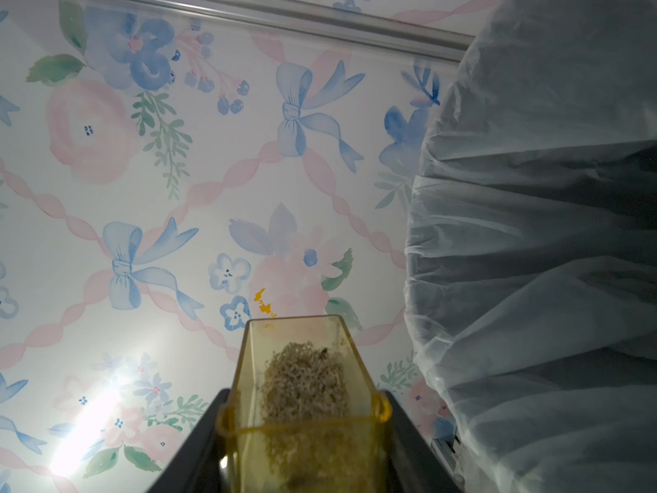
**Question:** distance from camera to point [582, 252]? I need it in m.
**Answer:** 0.219 metres

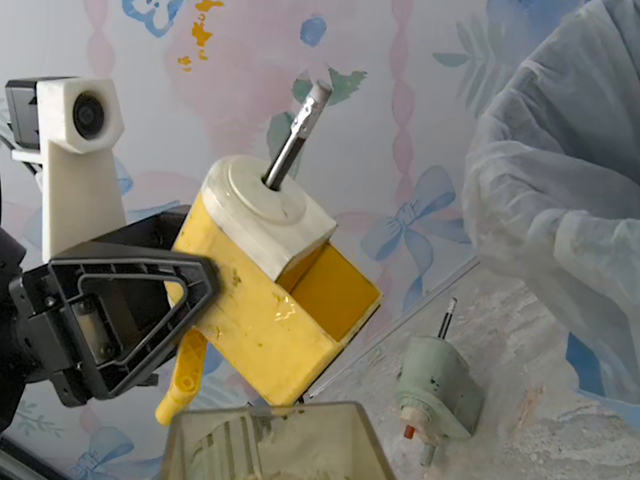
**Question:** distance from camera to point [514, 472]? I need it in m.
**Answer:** 0.492 metres

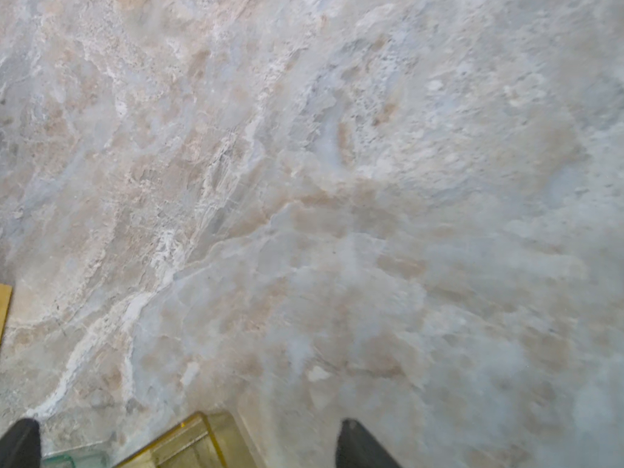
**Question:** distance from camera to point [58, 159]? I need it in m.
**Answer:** 0.211 metres

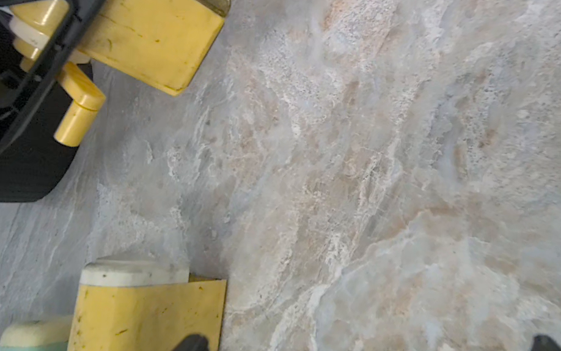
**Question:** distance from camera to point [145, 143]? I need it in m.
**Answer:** 0.430 metres

